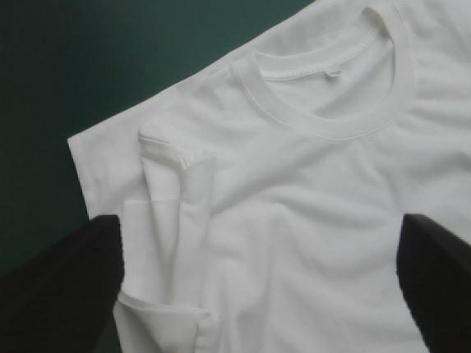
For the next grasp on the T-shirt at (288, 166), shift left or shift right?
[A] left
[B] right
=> [B]
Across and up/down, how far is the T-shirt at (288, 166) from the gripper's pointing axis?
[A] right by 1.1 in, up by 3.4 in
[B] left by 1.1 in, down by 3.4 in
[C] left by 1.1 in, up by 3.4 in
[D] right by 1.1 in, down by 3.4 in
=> [D]
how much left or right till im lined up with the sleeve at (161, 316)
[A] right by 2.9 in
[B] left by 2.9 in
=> [B]
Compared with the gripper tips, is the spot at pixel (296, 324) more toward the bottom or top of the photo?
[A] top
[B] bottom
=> [B]
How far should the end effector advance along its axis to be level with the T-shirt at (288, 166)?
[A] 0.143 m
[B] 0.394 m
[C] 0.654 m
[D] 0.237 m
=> [D]
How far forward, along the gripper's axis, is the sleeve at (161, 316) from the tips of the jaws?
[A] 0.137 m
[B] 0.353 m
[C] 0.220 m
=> [A]
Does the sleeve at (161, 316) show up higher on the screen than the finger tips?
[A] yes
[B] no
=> [B]
